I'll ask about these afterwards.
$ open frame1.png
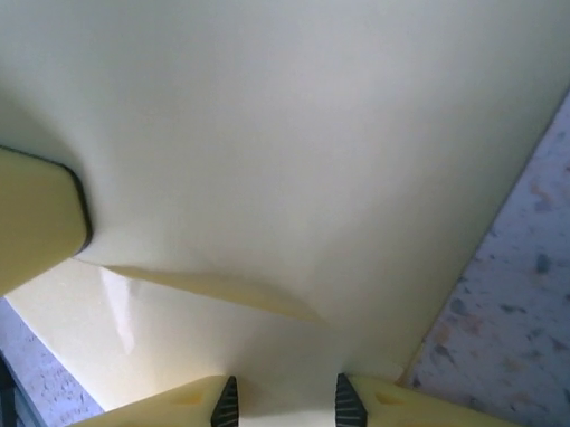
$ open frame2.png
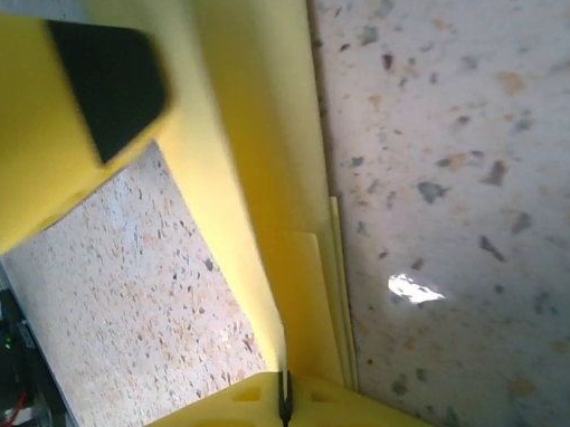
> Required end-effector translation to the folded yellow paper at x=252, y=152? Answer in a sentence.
From the current fingertip position, the folded yellow paper at x=252, y=152 is reached by moving 0.7 centimeters left, 4.8 centimeters up and 1.7 centimeters forward.
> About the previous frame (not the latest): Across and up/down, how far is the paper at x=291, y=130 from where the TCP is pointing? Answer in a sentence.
In the plane normal to the approach direction, the tool must move to align with the paper at x=291, y=130 by 0.0 centimeters right and 5.4 centimeters up.
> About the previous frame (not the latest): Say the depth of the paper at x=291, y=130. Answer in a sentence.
The estimated depth of the paper at x=291, y=130 from the camera is 8.2 centimeters.
